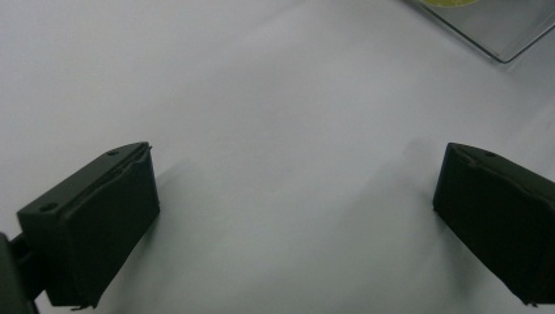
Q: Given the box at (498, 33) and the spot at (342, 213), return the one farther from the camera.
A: the box at (498, 33)
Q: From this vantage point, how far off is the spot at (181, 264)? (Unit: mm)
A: 95 millimetres
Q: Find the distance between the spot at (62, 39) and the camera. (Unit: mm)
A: 133 millimetres
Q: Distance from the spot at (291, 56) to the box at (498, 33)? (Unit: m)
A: 0.099 metres
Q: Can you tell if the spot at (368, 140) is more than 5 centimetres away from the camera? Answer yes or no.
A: yes
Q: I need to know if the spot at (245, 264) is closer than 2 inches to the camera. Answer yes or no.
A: no
